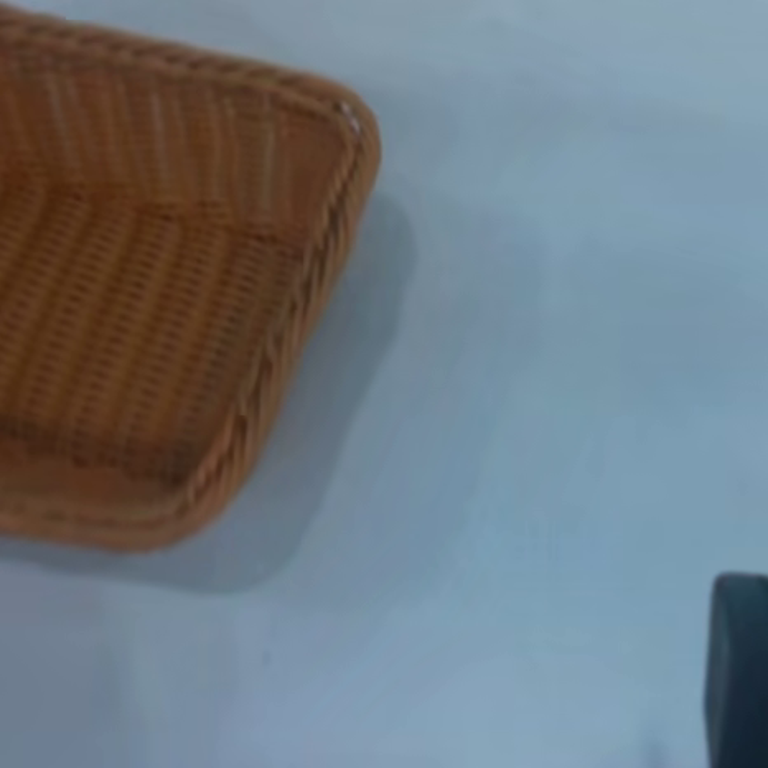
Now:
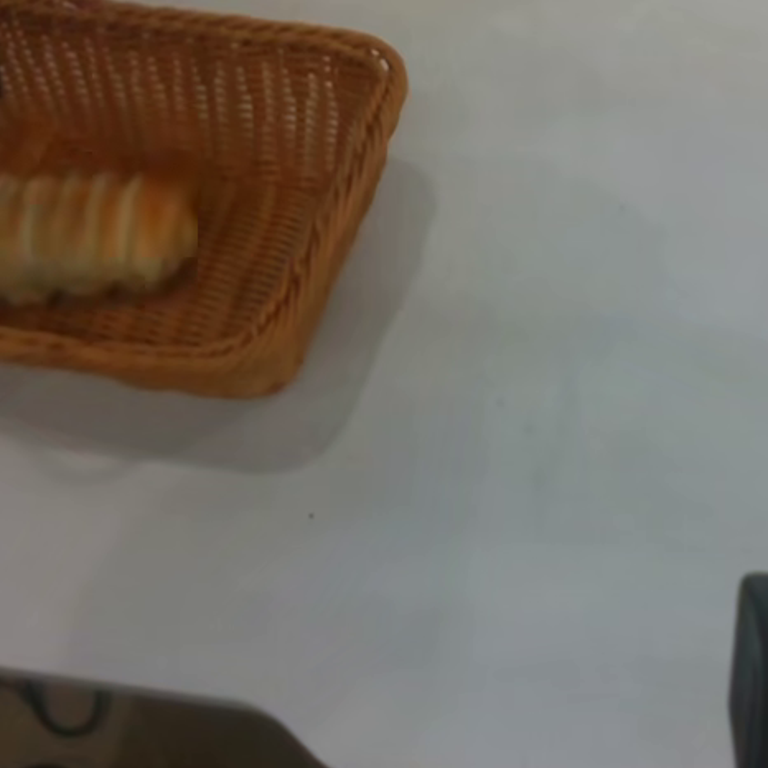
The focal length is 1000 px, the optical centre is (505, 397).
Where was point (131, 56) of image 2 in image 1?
[47, 78]
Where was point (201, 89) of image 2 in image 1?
[135, 121]
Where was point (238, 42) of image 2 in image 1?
[175, 74]
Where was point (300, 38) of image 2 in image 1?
[251, 80]
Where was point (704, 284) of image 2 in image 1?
[717, 375]
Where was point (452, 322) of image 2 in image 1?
[428, 411]
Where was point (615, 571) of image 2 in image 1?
[603, 733]
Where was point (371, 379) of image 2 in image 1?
[335, 481]
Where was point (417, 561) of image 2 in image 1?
[383, 713]
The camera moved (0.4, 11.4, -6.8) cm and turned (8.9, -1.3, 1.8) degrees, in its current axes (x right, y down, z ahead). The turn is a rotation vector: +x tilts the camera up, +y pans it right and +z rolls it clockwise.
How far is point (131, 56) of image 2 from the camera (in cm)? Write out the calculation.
Match in image 1: (47, 78)
Lens distortion: small
Corrected for the turn = (47, 78) rotated by (-8.9, 1.3, -1.8) degrees = (83, 258)
Parallax in y = 258 − 56 = 202 px
Pixels from centre = 258 − 397 = -139 px
Depth = (focal length × move down − pixels from centre × move ahead) / parallax = (1000 × 11.4 − (-139) × (-6.8)) / 202 = (11400 − 945.2) / 202 = 10454.8 / 202 = 51.8 cm
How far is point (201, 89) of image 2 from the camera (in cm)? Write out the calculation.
Match in image 1: (135, 121)
Lens distortion: small
Corrected for the turn = (135, 121) rotated by (-8.9, 1.3, -1.8) degrees = (165, 295)
Parallax in y = 295 − 89 = 206 px
Pixels from centre = 295 − 397 = -102 px
Depth = (focal length × move down − pixels from centre × move ahead) / parallax = (1000 × 11.4 − (-102) × (-6.8)) / 206 = (11400 − 693.6) / 206 = 10706.4 / 206 = 52.0 cm
